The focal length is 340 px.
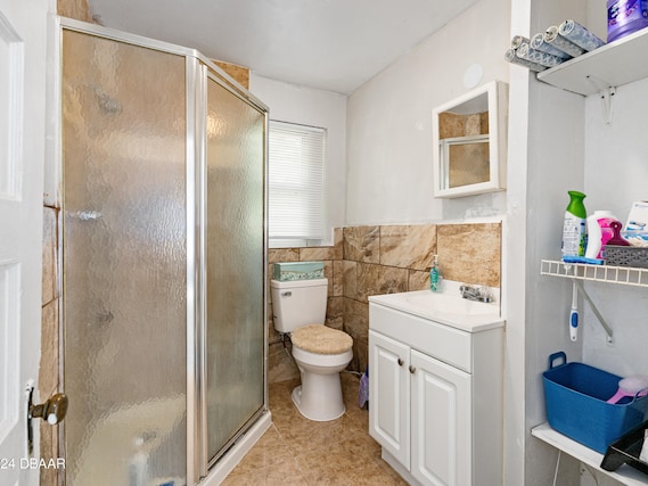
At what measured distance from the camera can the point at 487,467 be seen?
1.28 meters

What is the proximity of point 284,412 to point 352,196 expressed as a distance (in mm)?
1700

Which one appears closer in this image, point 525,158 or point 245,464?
point 525,158

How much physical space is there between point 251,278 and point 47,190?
1025 millimetres

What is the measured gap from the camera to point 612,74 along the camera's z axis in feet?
3.65

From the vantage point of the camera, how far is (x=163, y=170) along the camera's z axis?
140 cm

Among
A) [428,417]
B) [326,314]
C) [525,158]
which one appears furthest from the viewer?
[326,314]

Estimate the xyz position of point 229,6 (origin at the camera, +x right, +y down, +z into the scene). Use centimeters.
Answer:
(-49, -124, 177)

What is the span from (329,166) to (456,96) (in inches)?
49.7

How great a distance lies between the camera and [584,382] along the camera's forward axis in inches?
49.4

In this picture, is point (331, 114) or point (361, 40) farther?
point (331, 114)

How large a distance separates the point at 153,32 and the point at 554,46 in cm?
211

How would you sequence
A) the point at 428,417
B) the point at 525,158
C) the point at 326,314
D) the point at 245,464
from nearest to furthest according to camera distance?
the point at 525,158
the point at 428,417
the point at 245,464
the point at 326,314

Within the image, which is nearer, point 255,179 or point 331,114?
point 255,179

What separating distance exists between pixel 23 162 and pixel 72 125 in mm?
767

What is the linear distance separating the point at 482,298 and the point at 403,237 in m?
0.71

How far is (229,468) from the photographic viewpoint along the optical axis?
170cm

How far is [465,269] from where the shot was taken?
5.66ft

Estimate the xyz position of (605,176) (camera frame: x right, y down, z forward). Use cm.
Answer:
(107, -25, 123)

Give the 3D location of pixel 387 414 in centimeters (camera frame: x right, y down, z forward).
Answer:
(32, 86, 166)

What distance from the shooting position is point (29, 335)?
0.64 meters

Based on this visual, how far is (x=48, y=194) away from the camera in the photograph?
1143mm

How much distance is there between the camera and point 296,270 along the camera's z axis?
2.52 metres
